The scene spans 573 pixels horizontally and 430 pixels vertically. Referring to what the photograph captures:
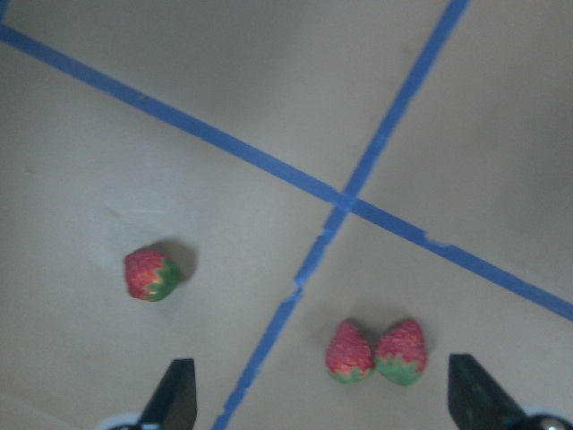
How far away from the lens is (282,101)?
243mm

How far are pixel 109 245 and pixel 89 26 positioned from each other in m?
0.133

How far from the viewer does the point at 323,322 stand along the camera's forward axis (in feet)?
0.899

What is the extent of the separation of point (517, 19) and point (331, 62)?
0.102 meters

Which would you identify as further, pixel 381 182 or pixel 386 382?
pixel 386 382

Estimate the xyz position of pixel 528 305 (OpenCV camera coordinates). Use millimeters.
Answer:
(152, 56, 261)

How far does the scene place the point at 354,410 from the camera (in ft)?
0.946

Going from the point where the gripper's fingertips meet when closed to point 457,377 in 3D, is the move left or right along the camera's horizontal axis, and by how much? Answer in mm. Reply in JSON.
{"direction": "right", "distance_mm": 44}

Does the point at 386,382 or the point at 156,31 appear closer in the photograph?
the point at 156,31

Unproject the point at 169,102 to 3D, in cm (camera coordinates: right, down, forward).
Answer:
(-7.0, -6.8, 24.7)

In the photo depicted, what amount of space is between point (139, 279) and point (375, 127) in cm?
16.5

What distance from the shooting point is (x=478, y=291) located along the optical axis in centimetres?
26.1

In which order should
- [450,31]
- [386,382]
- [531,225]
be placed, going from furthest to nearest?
1. [386,382]
2. [531,225]
3. [450,31]

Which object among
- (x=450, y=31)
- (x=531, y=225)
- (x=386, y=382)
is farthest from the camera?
(x=386, y=382)

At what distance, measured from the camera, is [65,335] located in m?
0.289

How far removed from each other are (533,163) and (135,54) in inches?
9.45

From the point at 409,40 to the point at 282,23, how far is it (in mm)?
71

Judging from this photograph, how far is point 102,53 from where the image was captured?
24.3cm

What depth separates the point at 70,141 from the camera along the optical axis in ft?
0.843

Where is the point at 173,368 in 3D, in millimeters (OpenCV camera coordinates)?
(-38, 50, 138)

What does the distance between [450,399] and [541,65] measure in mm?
188

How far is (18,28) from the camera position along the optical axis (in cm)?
24.3

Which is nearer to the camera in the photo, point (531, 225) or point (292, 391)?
point (531, 225)

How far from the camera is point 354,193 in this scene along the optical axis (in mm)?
252

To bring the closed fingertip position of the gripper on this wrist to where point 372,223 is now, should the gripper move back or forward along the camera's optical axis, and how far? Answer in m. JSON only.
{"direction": "forward", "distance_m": 0.095}

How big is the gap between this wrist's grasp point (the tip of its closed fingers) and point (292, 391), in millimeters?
143

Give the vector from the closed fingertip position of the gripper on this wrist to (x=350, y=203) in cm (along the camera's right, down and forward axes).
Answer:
(2.6, -6.6, 9.3)
